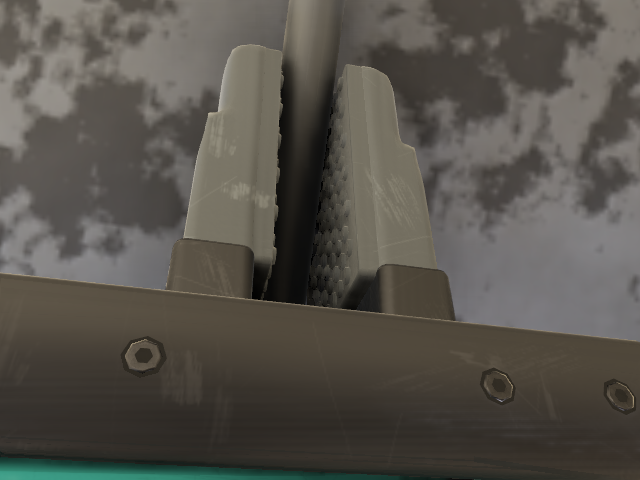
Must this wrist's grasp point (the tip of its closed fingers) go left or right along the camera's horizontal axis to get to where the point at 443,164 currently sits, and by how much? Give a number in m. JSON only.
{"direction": "right", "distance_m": 0.039}

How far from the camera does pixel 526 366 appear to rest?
0.07 m

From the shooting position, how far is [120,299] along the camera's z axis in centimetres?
6.5

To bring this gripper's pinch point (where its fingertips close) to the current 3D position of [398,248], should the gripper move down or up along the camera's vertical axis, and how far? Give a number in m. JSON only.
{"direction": "down", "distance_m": 0.028}

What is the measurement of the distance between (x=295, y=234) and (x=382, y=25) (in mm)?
73

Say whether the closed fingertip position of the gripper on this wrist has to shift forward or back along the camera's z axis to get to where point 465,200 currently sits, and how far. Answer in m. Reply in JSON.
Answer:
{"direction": "forward", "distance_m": 0.024}

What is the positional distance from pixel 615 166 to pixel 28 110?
0.535 feet

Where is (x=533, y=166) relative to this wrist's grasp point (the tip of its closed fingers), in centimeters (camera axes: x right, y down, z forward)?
(6.5, 0.7, 2.5)

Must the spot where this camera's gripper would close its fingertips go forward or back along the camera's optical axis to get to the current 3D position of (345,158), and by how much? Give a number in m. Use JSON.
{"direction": "back", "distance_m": 0.025}

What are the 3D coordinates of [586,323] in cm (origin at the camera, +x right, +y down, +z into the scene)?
(7.5, 2.3, 15.6)

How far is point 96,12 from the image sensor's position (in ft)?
0.50

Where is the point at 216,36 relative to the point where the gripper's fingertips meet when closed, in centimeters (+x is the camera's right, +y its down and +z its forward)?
(-2.3, -2.8, 2.2)

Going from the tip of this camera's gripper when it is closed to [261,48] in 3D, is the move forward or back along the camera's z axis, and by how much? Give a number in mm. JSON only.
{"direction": "back", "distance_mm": 19}

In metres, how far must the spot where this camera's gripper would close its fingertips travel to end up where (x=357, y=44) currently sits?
0.04

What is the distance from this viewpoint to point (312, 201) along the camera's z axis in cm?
11.5

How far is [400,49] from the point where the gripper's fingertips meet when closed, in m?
0.04

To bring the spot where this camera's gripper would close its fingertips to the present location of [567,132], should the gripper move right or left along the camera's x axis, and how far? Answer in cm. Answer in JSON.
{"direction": "right", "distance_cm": 7.4}

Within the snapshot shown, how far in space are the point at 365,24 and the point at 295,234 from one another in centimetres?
7.2

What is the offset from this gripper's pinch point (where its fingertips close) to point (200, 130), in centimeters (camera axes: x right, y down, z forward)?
(-2.7, -0.3, 2.2)

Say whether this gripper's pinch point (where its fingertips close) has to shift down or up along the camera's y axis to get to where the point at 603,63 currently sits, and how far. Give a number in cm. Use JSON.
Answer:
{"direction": "up", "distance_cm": 2.2}
